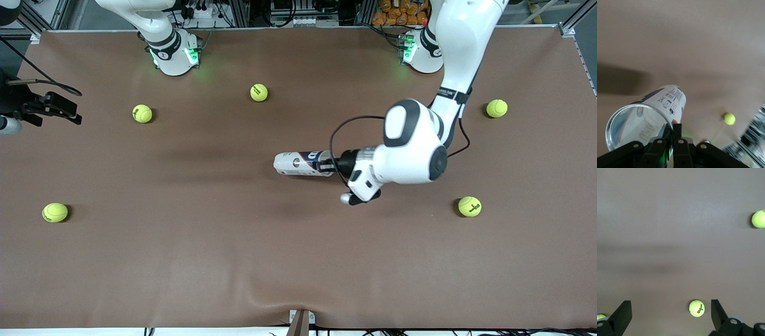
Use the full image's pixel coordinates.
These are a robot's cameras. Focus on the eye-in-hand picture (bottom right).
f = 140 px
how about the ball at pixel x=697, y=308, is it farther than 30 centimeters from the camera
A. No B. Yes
B.
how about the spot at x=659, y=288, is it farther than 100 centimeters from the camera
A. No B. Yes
A.
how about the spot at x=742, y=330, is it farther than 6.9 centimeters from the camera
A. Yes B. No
A.
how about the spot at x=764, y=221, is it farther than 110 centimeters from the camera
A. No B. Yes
A.
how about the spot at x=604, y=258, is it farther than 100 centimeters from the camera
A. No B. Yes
A.
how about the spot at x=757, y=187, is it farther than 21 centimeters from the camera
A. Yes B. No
A.
